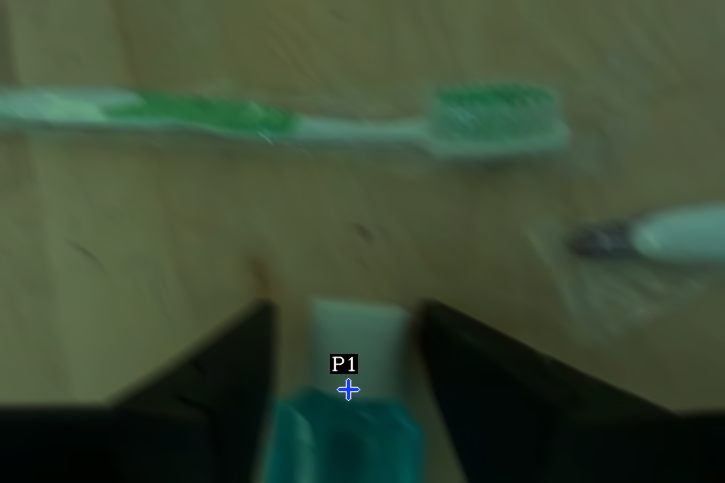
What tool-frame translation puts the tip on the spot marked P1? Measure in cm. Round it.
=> left 0 centimetres, down 1 centimetre, back 2 centimetres
